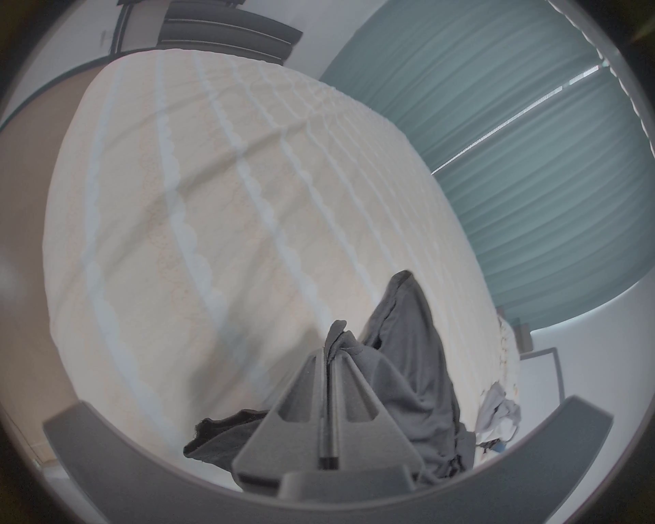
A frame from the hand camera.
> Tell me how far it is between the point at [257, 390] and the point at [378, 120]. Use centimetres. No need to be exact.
99
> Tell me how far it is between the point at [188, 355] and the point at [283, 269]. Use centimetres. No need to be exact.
10
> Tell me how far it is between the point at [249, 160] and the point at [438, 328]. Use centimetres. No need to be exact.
40
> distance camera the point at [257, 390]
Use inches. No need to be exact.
4
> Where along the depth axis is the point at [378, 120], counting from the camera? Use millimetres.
675
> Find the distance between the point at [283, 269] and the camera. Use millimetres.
155
